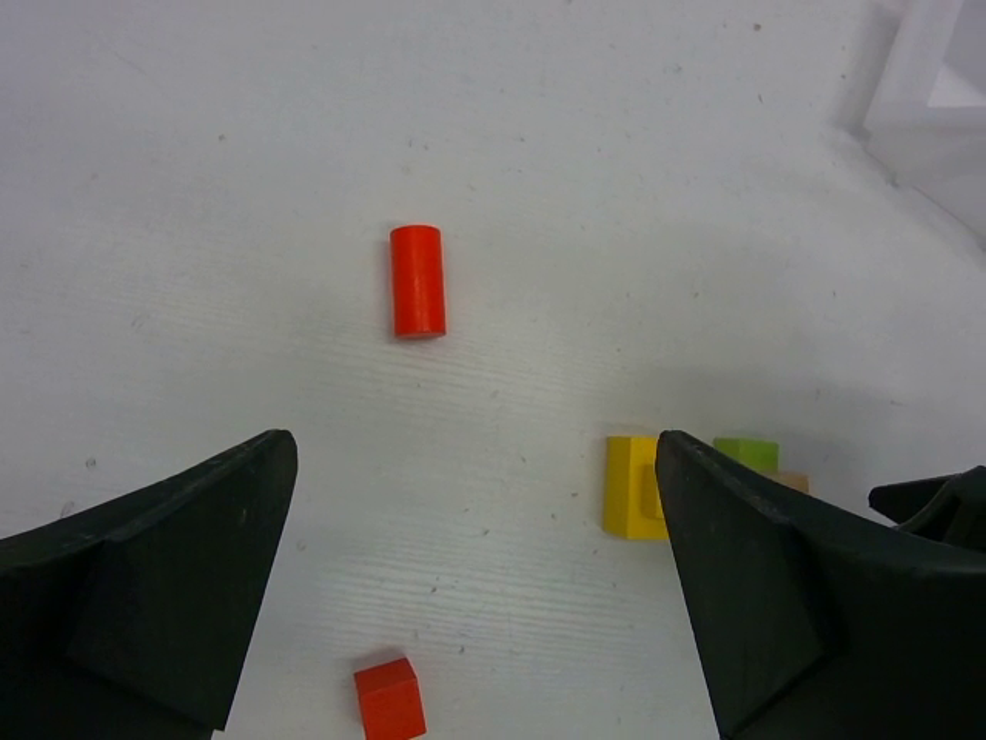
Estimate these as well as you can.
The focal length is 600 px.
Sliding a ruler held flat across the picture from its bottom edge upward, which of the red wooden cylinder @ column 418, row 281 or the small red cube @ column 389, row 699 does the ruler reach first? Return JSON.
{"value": "the small red cube"}
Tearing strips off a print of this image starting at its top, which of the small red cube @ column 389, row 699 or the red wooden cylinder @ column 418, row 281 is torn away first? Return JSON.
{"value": "the red wooden cylinder"}
